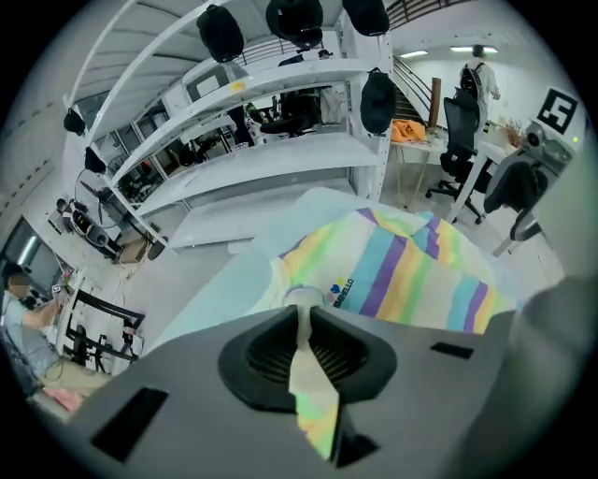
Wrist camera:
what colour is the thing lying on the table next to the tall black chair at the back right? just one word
orange
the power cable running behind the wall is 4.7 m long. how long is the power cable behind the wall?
it's 4.7 m long
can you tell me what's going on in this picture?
a gripper is up close to a striped, pastel-coloured piece of clothing on a pale surface, with white shelves, chairs and a couple of people in the room around it.
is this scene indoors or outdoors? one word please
indoors
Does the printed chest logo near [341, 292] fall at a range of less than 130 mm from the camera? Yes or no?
No
